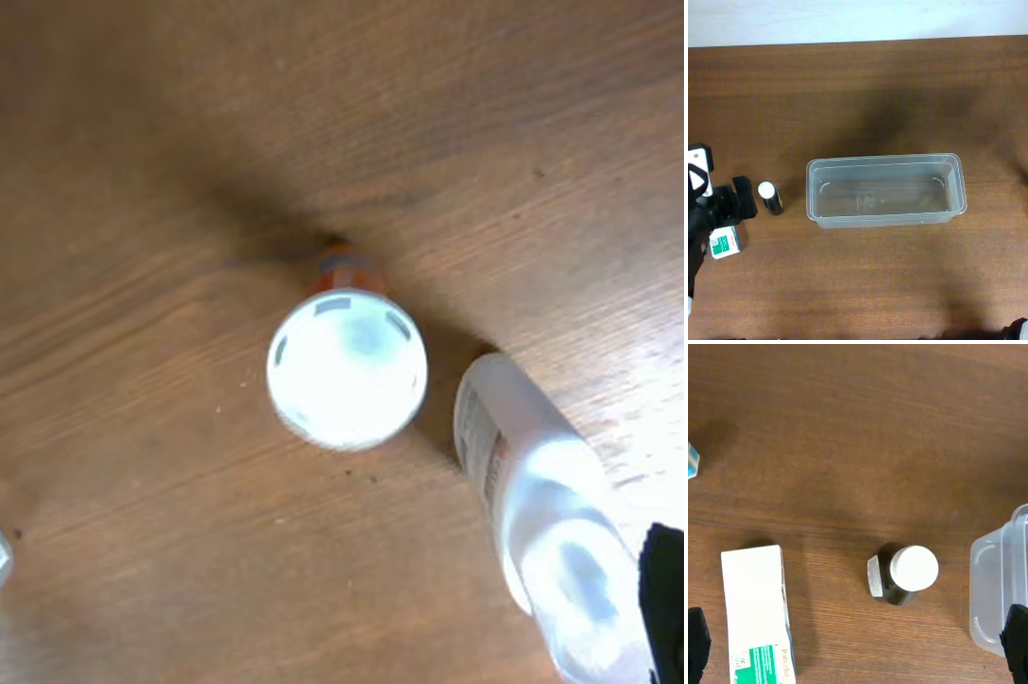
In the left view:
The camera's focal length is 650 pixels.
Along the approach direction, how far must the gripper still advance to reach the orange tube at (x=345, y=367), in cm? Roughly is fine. 5 cm
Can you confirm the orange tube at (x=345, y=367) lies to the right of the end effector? yes
